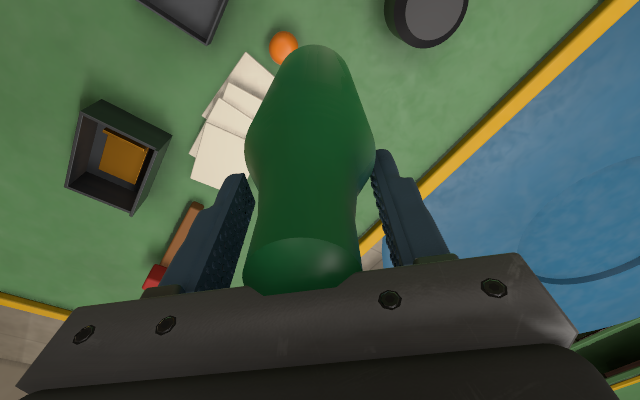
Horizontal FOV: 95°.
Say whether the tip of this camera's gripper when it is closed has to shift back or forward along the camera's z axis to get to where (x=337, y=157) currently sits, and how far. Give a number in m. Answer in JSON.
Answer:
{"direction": "back", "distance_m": 0.058}

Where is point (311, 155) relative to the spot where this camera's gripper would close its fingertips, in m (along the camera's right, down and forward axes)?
(0.003, -0.002, -0.063)

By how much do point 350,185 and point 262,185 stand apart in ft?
0.092

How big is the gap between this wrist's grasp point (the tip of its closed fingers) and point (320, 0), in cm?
30.3

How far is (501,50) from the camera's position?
392mm

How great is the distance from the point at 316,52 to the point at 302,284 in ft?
0.511

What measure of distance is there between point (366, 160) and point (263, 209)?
49 millimetres

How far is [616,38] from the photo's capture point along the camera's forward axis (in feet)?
1.442

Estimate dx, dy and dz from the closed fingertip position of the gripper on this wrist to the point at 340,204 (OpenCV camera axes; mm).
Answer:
(11, 13, -74)

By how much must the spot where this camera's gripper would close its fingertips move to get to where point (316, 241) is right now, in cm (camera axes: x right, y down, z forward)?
(0.5, 2.1, -9.0)

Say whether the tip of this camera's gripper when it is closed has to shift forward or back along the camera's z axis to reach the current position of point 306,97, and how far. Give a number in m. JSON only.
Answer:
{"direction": "back", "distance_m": 0.046}

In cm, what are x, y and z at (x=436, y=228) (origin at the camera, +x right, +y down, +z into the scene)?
(3.7, 0.9, 9.3)

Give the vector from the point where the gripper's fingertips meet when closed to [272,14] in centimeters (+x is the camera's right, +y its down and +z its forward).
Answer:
(-5.2, -21.6, 20.5)

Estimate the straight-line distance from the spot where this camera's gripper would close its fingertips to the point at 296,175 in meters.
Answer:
0.069

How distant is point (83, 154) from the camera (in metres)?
0.434

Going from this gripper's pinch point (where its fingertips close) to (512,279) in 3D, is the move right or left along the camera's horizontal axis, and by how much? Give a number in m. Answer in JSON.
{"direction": "right", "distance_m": 0.045}

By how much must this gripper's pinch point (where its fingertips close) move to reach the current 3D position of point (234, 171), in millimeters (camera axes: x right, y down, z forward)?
(-133, -35, 322)

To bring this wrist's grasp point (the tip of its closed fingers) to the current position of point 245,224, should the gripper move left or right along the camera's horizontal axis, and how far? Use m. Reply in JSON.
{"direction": "left", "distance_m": 0.030}

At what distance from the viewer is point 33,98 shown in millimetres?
409

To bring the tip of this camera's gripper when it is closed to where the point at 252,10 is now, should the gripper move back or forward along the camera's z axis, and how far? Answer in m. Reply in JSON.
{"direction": "forward", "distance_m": 0.202}
